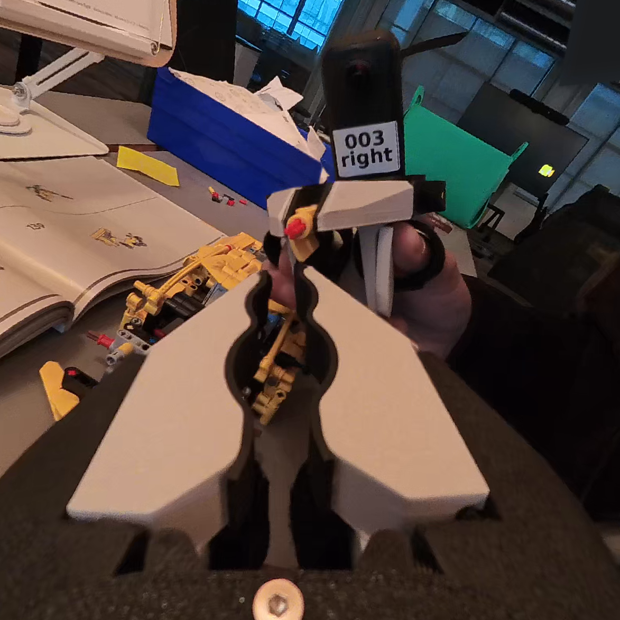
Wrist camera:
Looking through the camera, the spot at pixel (454,445) is about 76 millimetres away.
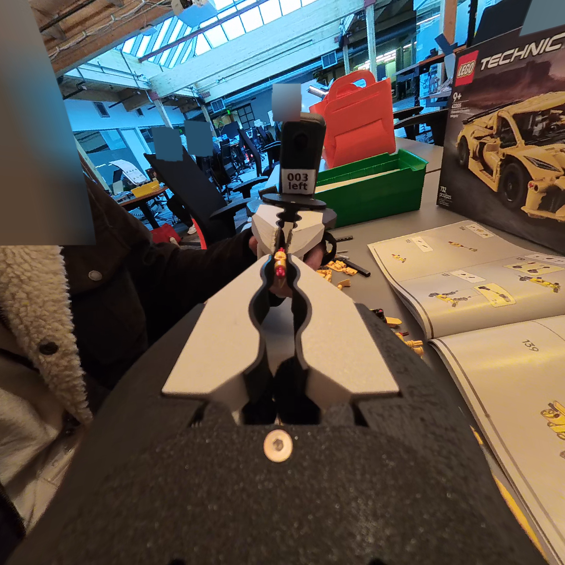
Looking through the camera, the spot at pixel (172,183) is about 1092 millimetres away.
